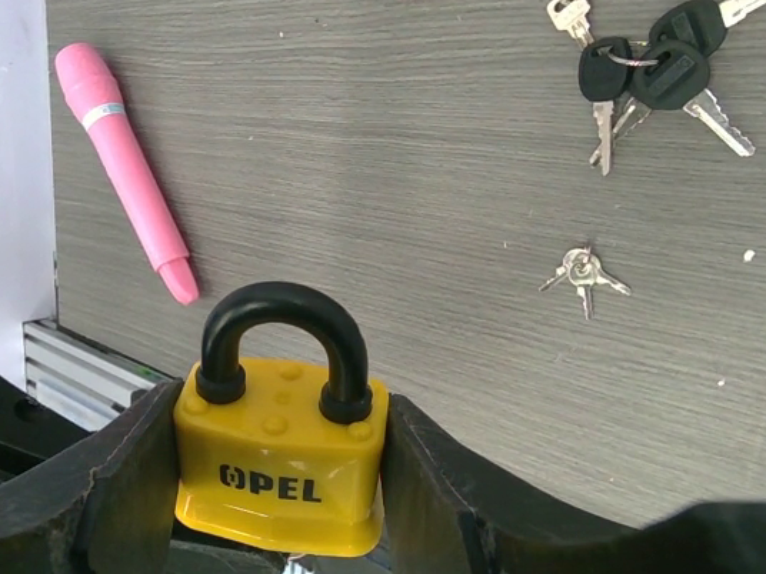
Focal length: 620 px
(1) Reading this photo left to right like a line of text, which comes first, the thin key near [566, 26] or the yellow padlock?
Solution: the yellow padlock
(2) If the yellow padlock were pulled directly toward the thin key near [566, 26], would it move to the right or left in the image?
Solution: right
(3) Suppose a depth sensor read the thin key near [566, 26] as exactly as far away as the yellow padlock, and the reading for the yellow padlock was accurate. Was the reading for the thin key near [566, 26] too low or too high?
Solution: too low
